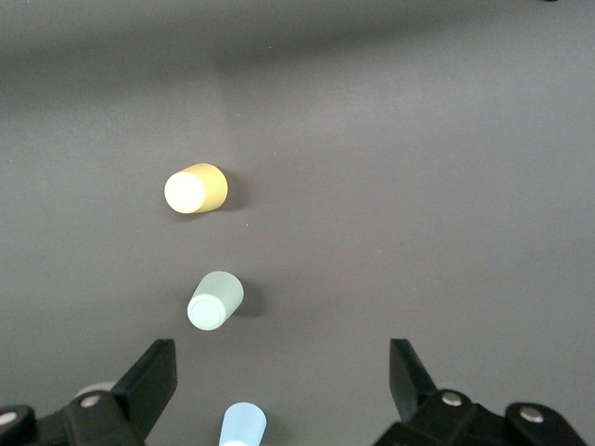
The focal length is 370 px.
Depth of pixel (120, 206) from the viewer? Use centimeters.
Approx. 58.9 centimeters.

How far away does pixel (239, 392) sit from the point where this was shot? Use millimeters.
Approx. 640 millimeters.

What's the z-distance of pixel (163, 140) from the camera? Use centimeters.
Approx. 56.8 centimeters.

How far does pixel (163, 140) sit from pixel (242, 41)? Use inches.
Approx. 7.6 inches.

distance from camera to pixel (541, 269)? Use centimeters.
Approx. 58.5 centimeters.

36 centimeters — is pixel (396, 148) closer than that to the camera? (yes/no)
No.

